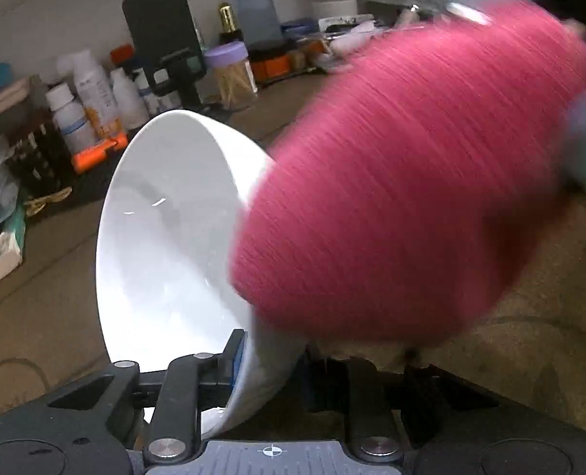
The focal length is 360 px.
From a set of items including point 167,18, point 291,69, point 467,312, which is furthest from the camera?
point 291,69

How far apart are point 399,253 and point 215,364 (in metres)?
0.07

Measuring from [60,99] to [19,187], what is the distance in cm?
11.7

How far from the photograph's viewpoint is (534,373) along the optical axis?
0.13 metres

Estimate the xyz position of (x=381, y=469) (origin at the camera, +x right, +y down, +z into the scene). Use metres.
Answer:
(0.016, 0.039, 0.051)

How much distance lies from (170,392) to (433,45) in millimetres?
95

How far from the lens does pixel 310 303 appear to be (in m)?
0.07

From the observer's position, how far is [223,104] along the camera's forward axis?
389 millimetres

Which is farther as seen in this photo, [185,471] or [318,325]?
[318,325]

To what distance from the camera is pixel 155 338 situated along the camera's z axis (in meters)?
0.16

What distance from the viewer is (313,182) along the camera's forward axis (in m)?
0.07

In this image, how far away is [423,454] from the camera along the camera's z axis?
0.05 metres

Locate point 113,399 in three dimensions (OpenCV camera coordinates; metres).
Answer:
(-0.043, 0.039, 0.072)

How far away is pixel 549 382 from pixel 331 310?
13.7 centimetres

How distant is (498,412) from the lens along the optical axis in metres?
0.06

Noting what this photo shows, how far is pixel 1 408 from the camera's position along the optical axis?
0.15m

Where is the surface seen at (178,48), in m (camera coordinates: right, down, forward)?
(-0.117, -0.200, 0.326)

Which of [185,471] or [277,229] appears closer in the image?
[185,471]

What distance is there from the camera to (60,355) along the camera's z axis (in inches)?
7.30

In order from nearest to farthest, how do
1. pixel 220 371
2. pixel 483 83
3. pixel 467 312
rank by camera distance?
pixel 483 83 < pixel 467 312 < pixel 220 371

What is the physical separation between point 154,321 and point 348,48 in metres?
0.39

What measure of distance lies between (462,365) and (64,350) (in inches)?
9.02

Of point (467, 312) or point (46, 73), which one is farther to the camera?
point (46, 73)
